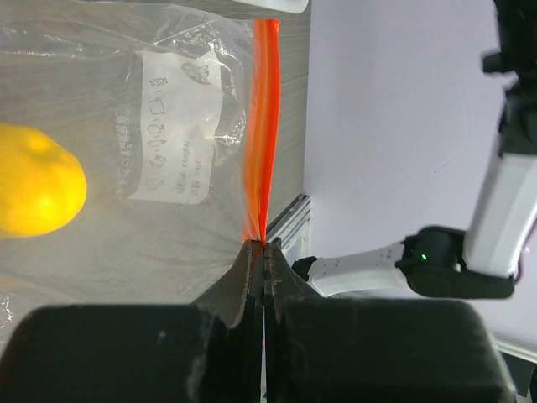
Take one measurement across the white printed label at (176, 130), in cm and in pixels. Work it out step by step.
Real size ~ 18.2 cm
Opposite edges: (171, 202), (182, 56)
Apparent size = sqrt((182 - 171)**2 + (202 - 56)**2) = 146 px
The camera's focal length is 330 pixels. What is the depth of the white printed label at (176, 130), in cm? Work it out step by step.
Distance = focal length * real size / apparent size = 330 * 18.2 / 146 = 41.1 cm
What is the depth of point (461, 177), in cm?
74.0
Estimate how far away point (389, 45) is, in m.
0.70
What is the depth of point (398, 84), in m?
0.72
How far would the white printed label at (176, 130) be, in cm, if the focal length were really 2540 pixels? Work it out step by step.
Distance = focal length * real size / apparent size = 2540 * 18.2 / 146 = 316.6 cm
